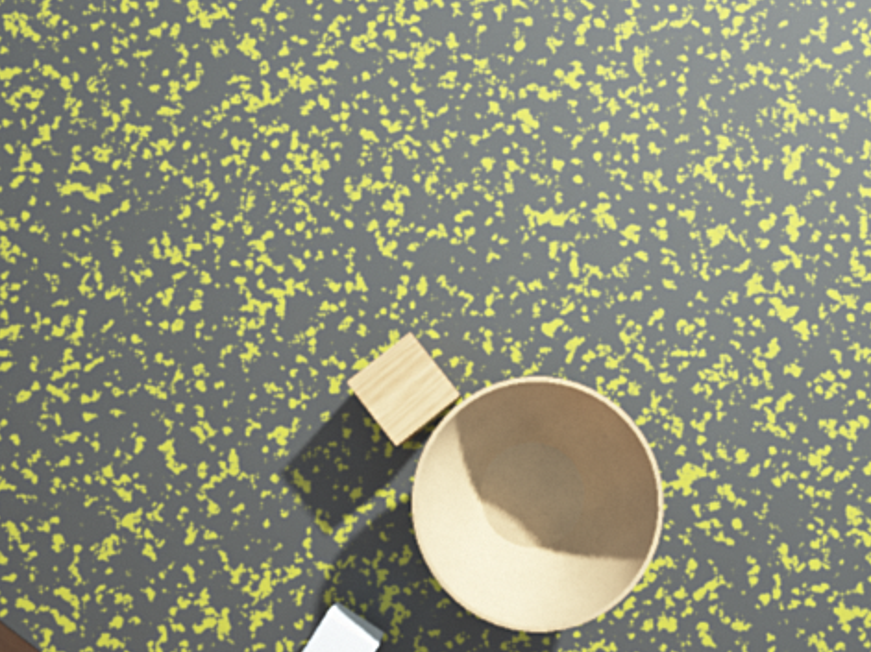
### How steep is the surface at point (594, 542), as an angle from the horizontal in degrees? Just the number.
53

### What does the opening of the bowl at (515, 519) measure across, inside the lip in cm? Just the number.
13.4

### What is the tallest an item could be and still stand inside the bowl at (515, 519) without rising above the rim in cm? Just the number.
5.7

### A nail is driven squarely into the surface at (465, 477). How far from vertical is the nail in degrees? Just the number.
52

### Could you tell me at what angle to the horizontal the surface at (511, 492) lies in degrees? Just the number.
0

